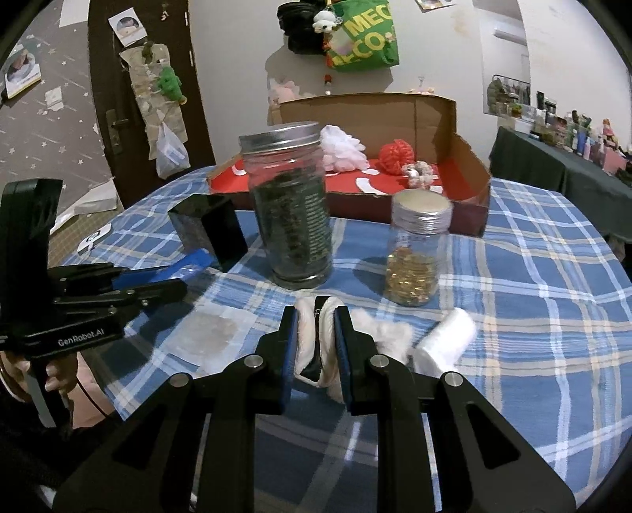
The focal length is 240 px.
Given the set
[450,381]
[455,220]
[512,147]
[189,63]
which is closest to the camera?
[450,381]

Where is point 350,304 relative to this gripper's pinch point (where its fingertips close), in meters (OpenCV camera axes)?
(0.026, 0.002, 0.046)

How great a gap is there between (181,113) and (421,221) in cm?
166.8

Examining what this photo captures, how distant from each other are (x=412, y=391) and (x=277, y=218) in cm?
13.6

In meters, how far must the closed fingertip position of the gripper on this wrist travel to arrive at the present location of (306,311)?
0.007

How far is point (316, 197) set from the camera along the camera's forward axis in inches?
6.48

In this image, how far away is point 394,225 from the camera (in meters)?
0.152

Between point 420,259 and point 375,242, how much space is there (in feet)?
0.291

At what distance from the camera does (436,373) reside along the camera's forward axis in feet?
0.359

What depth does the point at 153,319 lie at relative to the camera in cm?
18.6

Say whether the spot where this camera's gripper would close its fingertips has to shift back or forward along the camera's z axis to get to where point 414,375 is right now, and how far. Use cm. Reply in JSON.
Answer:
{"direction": "back", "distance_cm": 5.7}

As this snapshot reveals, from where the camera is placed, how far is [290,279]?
7.77 inches

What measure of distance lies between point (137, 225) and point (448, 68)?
137.3 cm

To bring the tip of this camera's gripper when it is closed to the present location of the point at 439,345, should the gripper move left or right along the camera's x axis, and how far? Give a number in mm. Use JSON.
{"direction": "right", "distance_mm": 69}

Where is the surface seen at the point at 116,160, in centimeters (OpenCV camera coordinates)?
(-104.2, -48.5, 90.4)

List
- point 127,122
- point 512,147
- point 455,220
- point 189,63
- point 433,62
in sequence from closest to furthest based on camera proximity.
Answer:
point 455,220 → point 512,147 → point 433,62 → point 127,122 → point 189,63

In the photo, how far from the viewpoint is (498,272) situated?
6.99 inches

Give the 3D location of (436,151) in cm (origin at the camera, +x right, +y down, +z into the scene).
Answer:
(23.8, -19.5, 40.2)

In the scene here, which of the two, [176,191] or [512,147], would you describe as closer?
[176,191]

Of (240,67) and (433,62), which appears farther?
(240,67)

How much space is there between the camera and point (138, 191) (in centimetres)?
108.4

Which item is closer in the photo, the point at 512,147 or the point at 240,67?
the point at 512,147

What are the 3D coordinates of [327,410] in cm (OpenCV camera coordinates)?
(0.8, 9.0, 11.7)

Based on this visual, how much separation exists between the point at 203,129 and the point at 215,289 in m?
1.697

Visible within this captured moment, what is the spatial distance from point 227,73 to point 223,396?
173.5 centimetres

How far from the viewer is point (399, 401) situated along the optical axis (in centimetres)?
5.7

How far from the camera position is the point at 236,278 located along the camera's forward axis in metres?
0.218
